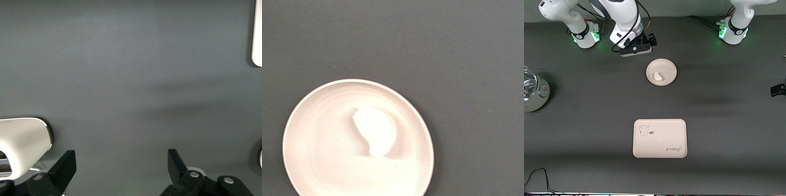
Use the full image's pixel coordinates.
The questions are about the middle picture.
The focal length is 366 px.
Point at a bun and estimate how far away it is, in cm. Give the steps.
Position in the image: (375, 130)
Endpoints: (366, 107), (389, 151)
Size in the image = √((389 − 366)² + (151 − 107)²) = 50 px
Real size ≈ 6.3 cm
Distance = focal length × real size / size in the image = 366 × 6.3 / 50 = 46.1 cm
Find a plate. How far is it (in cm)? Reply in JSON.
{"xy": [332, 182], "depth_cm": 50.1}
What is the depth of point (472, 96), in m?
0.451
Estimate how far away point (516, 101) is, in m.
0.445
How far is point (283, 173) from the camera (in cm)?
51.6
